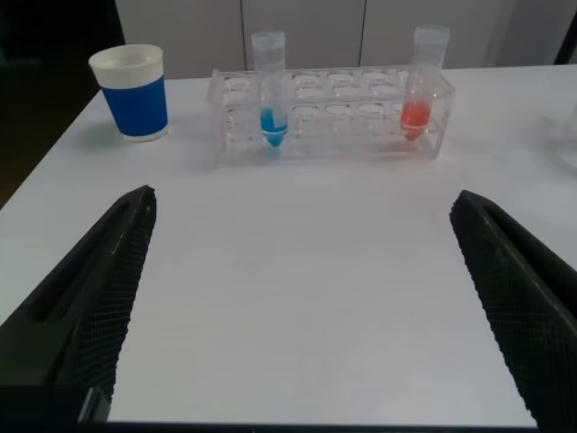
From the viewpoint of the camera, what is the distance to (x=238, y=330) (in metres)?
0.266

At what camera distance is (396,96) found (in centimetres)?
39.2

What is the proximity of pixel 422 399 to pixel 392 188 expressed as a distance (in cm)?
20.6

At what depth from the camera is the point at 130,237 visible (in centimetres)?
9.5

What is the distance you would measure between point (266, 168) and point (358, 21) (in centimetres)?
105.8

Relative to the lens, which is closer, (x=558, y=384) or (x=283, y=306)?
(x=558, y=384)

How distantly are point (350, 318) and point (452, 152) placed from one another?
25.2 centimetres

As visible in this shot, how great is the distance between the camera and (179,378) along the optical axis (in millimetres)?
240

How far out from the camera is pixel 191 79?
588 millimetres

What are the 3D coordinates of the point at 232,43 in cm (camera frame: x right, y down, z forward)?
(-18.8, -57.5, 128.2)

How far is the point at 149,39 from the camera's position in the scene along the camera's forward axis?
3.603 feet

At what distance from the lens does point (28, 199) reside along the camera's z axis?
0.376m

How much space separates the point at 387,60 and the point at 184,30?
654mm

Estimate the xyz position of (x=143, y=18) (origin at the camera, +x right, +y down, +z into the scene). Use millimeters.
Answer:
(-406, -554, 1059)

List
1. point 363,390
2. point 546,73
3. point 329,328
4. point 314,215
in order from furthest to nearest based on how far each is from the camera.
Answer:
point 546,73 → point 314,215 → point 329,328 → point 363,390

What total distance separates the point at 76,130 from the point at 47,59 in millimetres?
2945

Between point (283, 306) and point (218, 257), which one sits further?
point (218, 257)

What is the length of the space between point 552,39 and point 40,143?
7.209 ft

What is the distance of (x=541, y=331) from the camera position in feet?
0.265

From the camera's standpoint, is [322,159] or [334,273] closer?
[334,273]

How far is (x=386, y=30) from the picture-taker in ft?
4.060

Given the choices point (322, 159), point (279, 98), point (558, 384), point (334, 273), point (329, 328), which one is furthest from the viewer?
point (322, 159)

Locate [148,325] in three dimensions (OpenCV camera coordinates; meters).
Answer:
(-0.099, 0.077, 0.268)
